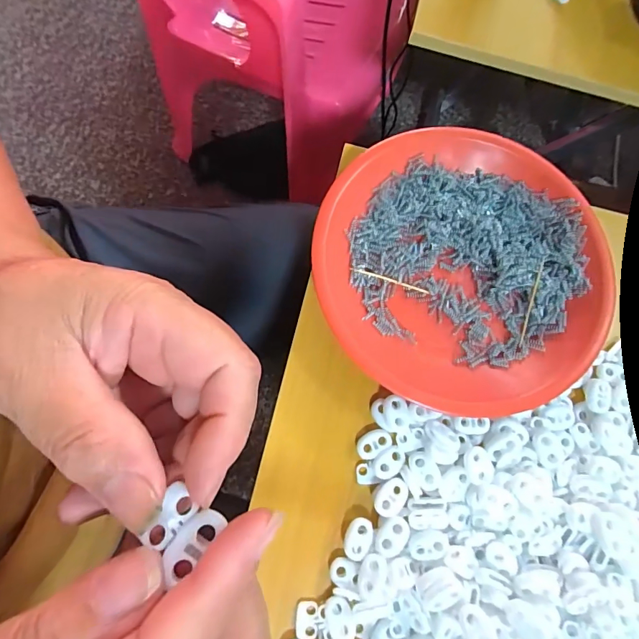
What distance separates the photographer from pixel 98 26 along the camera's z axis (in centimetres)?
97.7

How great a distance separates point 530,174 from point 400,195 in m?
0.095

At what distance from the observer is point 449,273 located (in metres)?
0.291

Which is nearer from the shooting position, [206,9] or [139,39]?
[206,9]

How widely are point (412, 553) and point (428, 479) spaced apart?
4.0cm

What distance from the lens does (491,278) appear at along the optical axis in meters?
0.287

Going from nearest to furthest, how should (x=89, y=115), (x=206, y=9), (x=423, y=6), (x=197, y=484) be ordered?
(x=197, y=484)
(x=423, y=6)
(x=206, y=9)
(x=89, y=115)

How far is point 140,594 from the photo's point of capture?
105mm

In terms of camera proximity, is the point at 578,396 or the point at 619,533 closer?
the point at 619,533

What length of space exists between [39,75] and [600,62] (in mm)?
1082

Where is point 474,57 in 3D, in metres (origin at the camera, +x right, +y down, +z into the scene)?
(0.132, -0.222, 0.351)

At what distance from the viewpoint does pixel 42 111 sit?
913mm

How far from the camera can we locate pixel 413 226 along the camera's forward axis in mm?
293

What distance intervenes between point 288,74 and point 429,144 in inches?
13.24

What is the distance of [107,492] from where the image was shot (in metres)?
0.117

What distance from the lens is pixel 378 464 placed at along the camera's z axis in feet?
0.827

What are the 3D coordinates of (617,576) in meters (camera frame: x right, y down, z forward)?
(0.159, 0.137, 0.221)

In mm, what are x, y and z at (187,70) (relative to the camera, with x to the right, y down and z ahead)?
(-205, -385, 640)

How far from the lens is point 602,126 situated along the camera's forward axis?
580 mm

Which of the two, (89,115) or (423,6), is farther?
(89,115)

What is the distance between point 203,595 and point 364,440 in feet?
0.537

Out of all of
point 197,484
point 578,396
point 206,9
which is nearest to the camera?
point 197,484

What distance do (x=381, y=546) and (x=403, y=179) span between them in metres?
0.237
